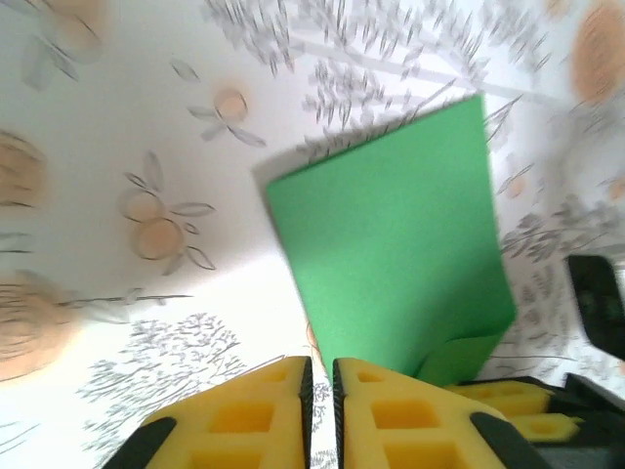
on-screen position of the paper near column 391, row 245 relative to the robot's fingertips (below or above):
above
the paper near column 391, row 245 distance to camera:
145 mm
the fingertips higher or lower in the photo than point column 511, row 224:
lower
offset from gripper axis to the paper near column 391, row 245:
27 mm to the right, 5 mm up
